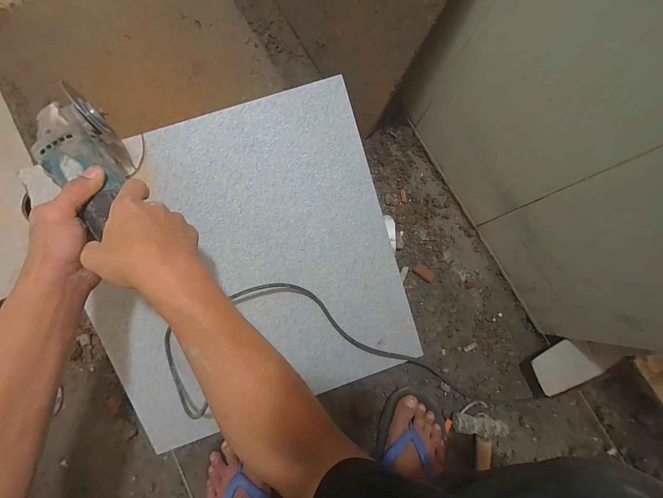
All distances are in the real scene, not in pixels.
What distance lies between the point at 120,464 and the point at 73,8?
0.893m

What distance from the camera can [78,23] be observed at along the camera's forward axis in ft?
1.899

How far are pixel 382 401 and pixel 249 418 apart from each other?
13.62 inches

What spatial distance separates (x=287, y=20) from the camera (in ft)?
2.135

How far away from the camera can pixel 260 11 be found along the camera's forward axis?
25.20 inches

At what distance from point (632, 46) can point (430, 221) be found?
1.158 ft

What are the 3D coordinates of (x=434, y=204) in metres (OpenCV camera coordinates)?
(0.219, -0.094, 0.600)

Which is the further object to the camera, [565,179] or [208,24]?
[208,24]

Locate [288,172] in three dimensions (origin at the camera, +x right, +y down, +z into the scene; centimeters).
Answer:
(-6.9, -12.2, 44.8)

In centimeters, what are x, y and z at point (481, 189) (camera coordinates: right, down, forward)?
(29.2, -11.5, 54.7)

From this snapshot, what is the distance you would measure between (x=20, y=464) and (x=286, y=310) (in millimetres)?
313

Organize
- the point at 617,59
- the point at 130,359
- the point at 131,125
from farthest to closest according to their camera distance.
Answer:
the point at 131,125
the point at 130,359
the point at 617,59

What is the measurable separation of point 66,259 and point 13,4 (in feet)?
2.358

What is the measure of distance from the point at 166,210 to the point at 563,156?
519 millimetres

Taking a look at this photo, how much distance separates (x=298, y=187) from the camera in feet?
1.487

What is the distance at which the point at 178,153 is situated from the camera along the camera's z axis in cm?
42.8

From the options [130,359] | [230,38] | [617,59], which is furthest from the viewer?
[230,38]

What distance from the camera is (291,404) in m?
0.263

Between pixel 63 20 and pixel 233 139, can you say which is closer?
pixel 233 139

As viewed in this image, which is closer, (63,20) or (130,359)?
(130,359)

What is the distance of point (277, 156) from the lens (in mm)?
442

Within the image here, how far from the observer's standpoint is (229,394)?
26.0cm

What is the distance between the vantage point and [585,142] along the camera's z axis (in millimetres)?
366
